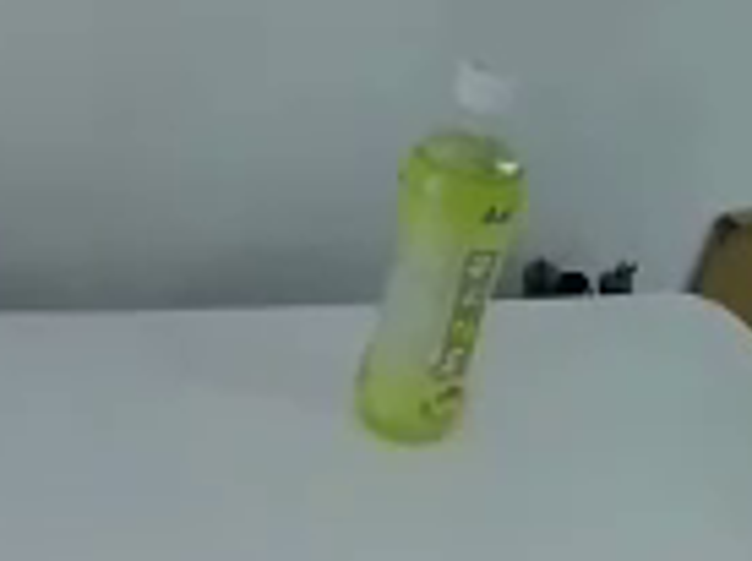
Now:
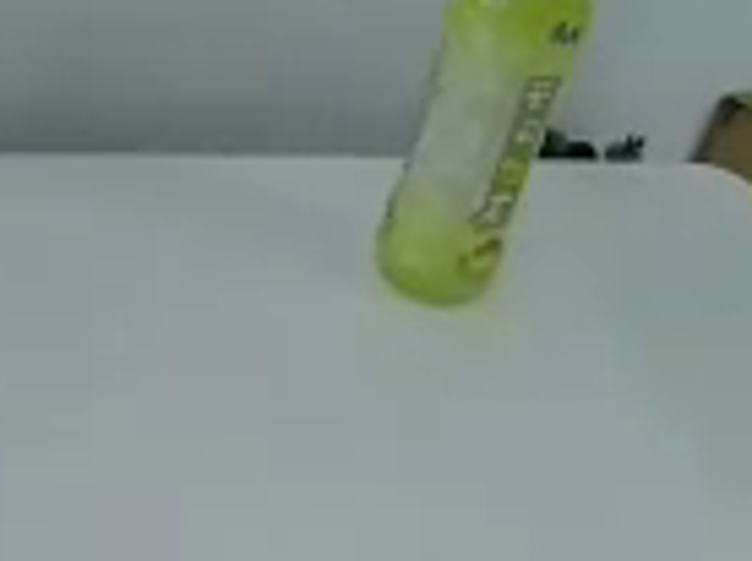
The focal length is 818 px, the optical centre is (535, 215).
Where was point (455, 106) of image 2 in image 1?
[408, 276]
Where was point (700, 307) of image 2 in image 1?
[660, 436]
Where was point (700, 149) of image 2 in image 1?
[694, 273]
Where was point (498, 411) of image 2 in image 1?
[457, 540]
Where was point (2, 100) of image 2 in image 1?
[38, 256]
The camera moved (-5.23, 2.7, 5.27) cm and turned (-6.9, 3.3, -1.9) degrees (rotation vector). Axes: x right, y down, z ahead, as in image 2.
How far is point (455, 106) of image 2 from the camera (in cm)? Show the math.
Match in image 1: (408, 276)
Lens distortion: small
Corrected for the turn = (408, 276) rotated by (6.9, -3.3, 1.9) degrees = (359, 172)
Disparity in x = 359 - 455 = -96 px
Pixels from centre = 359 - 535 = -176 px
Depth = (focal length * move right - pixels from centre * move ahead) / disparity = (818 * (-5.23) - (-176) * 5.27) / (-96) = (-4278.14 - (-927.52)) / (-96) = -3350.62 / (-96) = 34.9 cm
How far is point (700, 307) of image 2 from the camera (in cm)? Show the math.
Match in image 1: (660, 436)
Lens distortion: small
Corrected for the turn = (660, 436) rotated by (6.9, -3.3, 1.9) degrees = (604, 335)
Disparity in x = 604 - 700 = -96 px
Pixels from centre = 604 - 535 = 69 px
Depth = (focal length * move right - pixels from centre * move ahead) / disparity = (818 * (-5.23) - 69 * 5.27) / (-96) = (-4278.14 - 363.63) / (-96) = -4641.77 / (-96) = 48.4 cm
